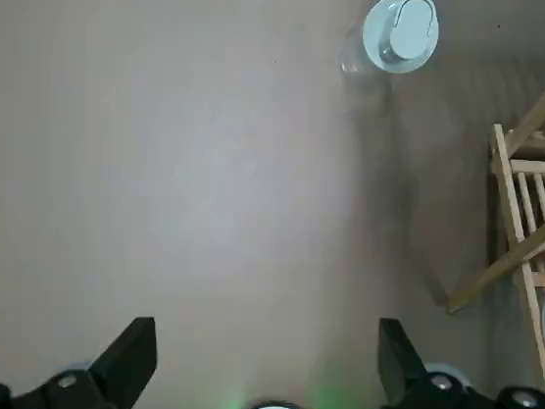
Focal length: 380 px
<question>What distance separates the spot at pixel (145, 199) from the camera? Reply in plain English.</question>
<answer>As far as I can tell, the spot at pixel (145, 199) is 58.9 centimeters from the camera.</answer>
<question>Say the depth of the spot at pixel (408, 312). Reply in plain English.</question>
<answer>As far as I can tell, the spot at pixel (408, 312) is 60.9 centimeters from the camera.</answer>
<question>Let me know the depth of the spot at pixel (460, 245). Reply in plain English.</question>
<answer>The camera sees the spot at pixel (460, 245) at a depth of 57.0 centimeters.</answer>
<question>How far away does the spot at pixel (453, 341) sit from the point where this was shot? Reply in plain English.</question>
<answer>The camera sees the spot at pixel (453, 341) at a depth of 61.7 centimeters.</answer>
